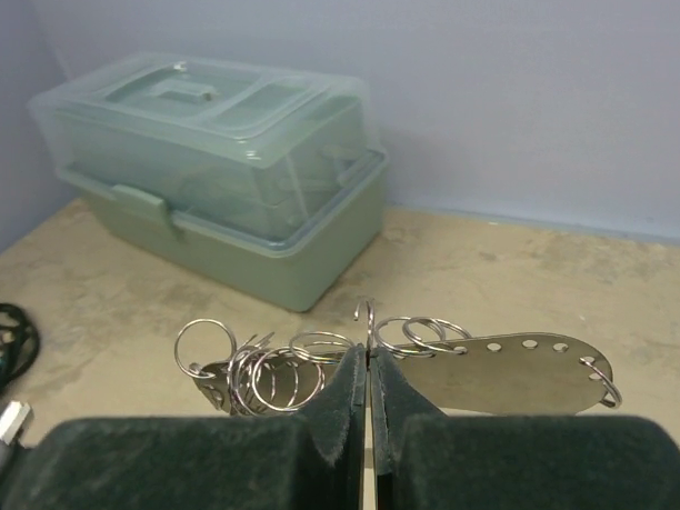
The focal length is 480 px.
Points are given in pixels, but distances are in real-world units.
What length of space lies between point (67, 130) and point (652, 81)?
0.69 meters

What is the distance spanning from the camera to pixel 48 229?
0.80 meters

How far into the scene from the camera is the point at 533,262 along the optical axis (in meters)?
0.57

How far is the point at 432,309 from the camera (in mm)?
545

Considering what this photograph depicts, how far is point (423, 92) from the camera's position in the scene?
607 mm

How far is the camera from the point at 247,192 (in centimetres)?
46.5

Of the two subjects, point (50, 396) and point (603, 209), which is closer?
point (50, 396)

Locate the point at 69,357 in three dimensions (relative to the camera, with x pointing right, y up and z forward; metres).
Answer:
(-0.313, -0.119, 0.581)

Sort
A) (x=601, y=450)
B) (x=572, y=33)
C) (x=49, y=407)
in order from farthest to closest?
(x=49, y=407) > (x=572, y=33) > (x=601, y=450)

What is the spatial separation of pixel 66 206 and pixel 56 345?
0.36 m

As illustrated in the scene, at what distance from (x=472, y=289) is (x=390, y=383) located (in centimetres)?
47.7

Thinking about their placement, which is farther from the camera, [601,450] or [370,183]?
[370,183]

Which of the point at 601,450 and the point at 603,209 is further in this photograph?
the point at 603,209

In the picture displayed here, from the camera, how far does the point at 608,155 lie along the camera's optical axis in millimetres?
558

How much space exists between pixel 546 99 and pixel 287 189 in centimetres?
32.5

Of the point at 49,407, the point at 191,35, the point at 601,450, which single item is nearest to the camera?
the point at 601,450

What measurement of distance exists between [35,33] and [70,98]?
0.28m

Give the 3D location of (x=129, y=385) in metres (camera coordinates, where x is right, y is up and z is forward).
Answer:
(-0.226, -0.140, 0.535)

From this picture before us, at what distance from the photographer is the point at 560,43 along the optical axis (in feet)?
1.65

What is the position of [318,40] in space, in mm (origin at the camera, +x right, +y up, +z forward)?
(-27, 275, 622)

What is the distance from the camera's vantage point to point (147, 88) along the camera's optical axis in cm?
60.8

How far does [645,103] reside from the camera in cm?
50.6

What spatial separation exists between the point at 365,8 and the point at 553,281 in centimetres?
39.2
